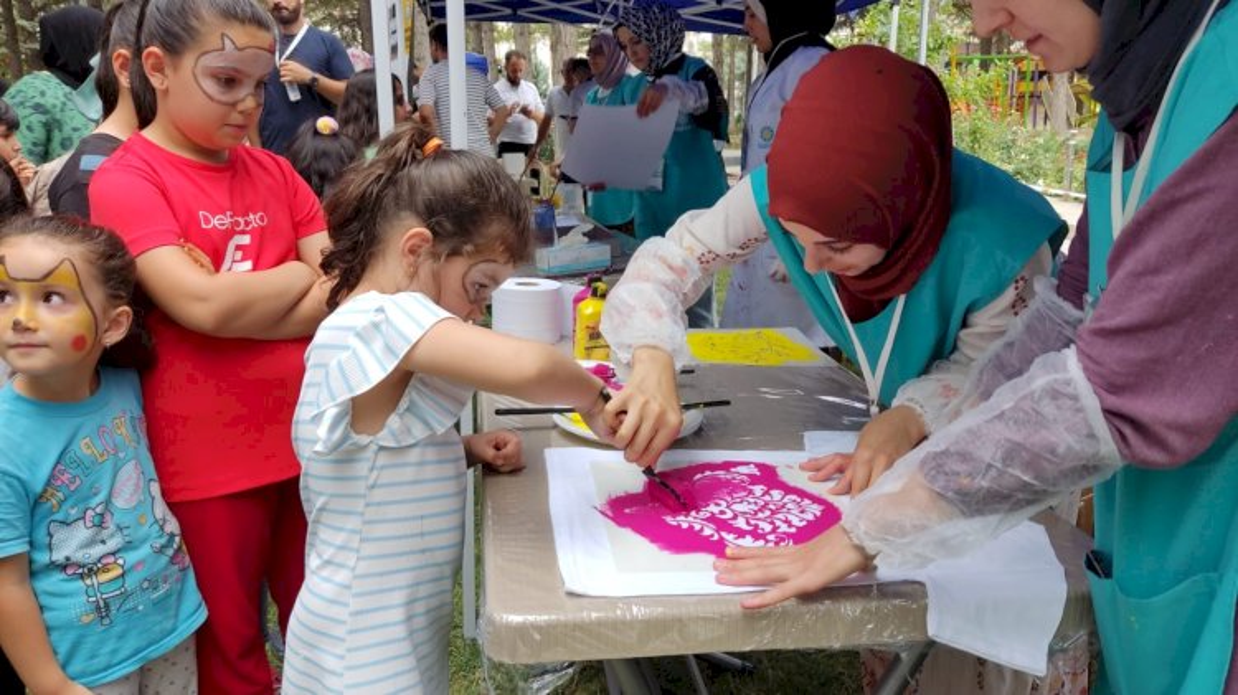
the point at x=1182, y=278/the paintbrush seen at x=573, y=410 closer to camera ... the point at x=1182, y=278
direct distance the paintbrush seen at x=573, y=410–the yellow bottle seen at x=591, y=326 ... 0.4 m
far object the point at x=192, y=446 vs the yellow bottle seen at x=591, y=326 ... the yellow bottle seen at x=591, y=326
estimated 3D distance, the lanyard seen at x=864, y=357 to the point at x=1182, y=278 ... 0.6 m
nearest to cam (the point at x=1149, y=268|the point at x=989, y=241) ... the point at x=1149, y=268
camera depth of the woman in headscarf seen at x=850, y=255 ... 1.5 m
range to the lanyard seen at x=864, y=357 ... 1.6 m
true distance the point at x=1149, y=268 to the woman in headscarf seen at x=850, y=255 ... 0.5 m
